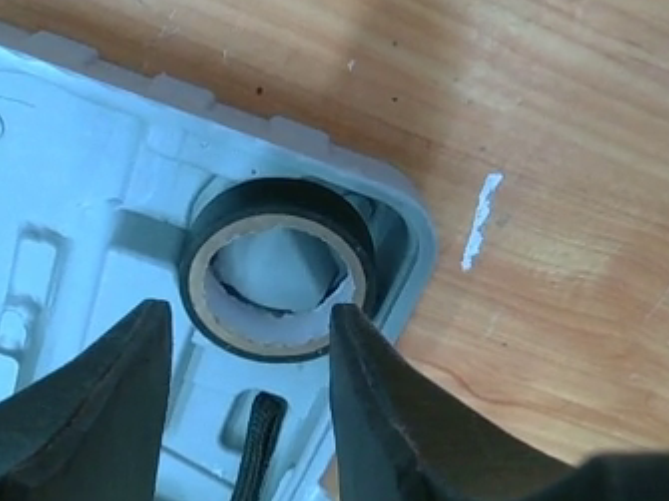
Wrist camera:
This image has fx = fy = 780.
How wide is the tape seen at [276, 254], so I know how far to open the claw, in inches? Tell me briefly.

Somewhere near 1.6 in.

